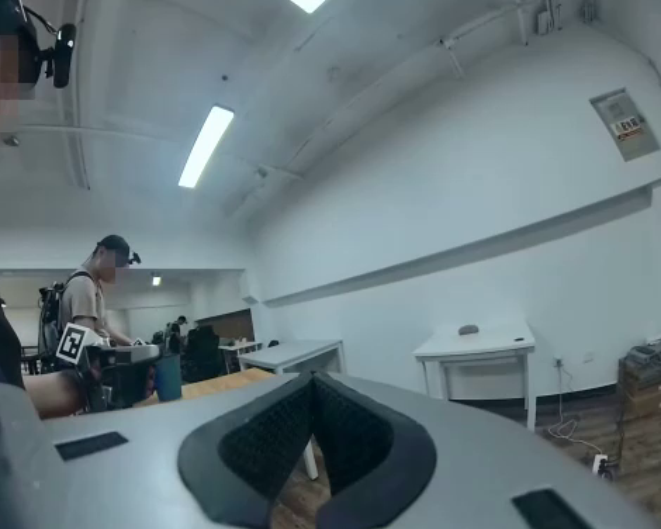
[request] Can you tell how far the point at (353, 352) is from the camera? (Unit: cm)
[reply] 271
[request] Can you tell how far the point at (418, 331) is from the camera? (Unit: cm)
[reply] 216
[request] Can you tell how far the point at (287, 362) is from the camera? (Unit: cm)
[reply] 207
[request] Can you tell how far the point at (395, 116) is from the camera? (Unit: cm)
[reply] 213
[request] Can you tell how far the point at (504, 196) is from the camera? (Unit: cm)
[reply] 150
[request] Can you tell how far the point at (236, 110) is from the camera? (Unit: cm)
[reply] 200
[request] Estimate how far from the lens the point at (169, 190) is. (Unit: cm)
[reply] 298
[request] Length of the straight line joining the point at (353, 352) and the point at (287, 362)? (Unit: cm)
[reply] 101
